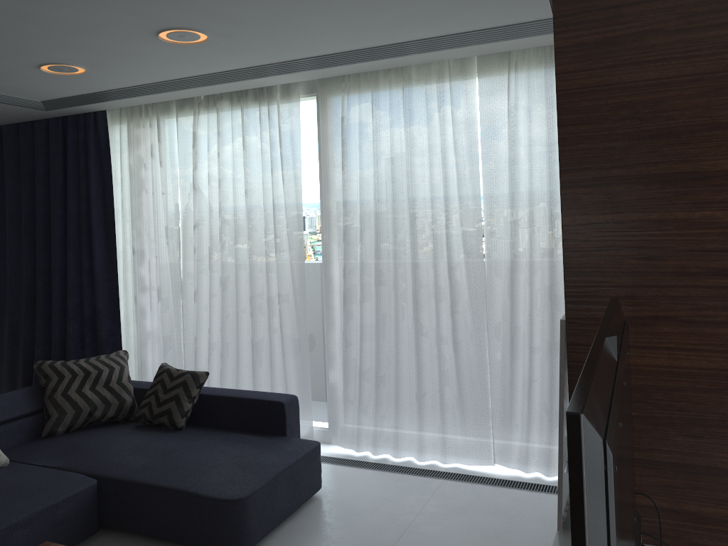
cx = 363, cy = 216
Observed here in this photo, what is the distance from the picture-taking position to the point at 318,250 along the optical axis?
453 cm

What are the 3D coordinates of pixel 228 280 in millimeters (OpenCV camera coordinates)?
(-1018, 477, 4720)

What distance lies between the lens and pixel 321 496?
3.59 m

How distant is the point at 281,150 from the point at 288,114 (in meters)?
0.27

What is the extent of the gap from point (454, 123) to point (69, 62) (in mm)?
2317

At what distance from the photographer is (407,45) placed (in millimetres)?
3540

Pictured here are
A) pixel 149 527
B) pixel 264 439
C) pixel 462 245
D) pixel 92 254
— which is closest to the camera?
pixel 149 527

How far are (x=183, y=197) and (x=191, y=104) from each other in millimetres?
719

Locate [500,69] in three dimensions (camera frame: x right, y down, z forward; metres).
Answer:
(0.84, -0.91, 3.85)

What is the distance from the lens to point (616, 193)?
6.59 feet

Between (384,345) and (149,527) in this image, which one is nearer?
(149,527)

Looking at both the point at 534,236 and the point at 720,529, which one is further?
the point at 534,236

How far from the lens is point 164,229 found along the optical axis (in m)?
5.00

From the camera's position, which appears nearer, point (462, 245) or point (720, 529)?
point (720, 529)

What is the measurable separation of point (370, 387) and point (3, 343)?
11.8ft

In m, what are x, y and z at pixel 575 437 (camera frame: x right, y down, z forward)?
(0.27, 0.28, 0.80)

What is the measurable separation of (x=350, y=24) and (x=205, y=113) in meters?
2.05

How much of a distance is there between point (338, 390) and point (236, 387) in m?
0.86

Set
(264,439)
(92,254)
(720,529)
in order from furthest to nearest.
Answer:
(92,254) > (264,439) > (720,529)

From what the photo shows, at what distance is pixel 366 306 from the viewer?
13.8 ft

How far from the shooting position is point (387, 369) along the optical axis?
4158 millimetres

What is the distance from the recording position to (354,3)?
2857 mm

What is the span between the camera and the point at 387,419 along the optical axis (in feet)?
13.7
